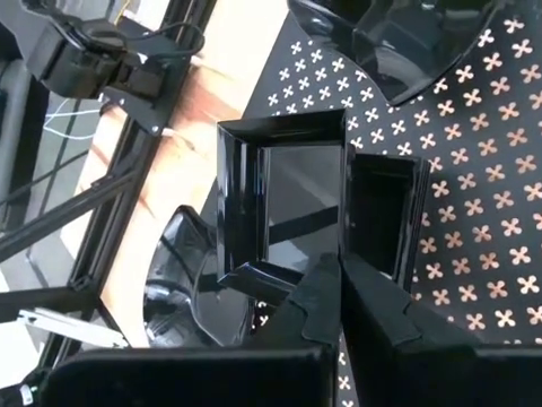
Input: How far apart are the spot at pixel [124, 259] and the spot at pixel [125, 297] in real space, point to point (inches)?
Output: 2.3
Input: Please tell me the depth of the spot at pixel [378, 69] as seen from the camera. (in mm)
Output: 144
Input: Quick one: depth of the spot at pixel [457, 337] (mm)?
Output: 56
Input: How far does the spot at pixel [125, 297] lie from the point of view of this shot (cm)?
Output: 58.7
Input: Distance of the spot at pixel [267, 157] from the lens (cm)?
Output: 13.8
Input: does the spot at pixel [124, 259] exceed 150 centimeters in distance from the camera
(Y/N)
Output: N
